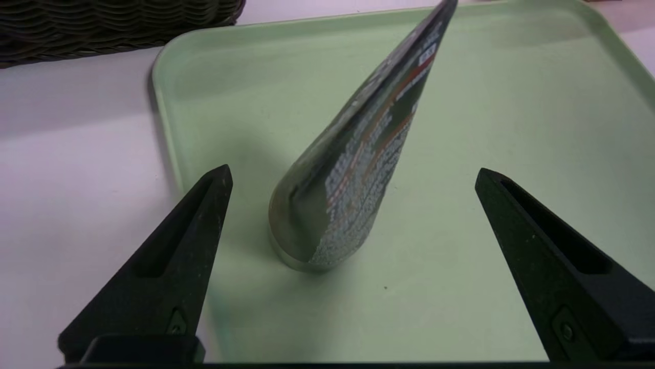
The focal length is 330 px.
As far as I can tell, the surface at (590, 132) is 25.0 centimeters from the camera.
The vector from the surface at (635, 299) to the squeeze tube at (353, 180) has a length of 6.5 centimeters.
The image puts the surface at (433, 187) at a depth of 20.5 centimeters.
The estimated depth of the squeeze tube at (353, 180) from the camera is 8.3 centimeters.
